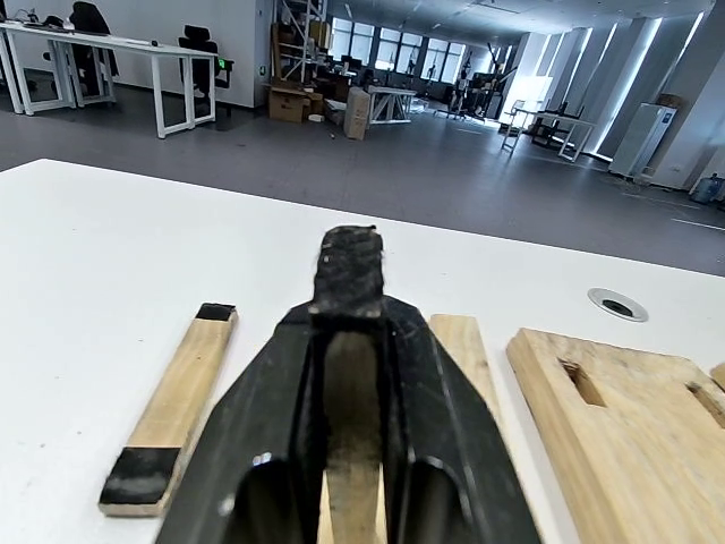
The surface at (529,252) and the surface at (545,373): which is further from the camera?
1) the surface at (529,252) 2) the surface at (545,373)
1
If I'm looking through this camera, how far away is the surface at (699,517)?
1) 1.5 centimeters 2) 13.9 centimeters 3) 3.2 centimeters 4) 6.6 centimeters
2
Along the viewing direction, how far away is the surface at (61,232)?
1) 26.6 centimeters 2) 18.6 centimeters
1
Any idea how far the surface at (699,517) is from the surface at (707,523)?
0.3 centimeters.
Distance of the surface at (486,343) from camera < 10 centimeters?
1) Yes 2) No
2
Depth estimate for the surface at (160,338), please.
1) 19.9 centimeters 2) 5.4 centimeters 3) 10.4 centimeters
1
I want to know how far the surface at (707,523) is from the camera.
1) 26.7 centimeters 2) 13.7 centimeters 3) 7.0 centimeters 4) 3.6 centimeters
2
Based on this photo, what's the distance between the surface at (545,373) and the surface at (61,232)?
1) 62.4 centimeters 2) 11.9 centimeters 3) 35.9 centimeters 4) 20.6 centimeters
3
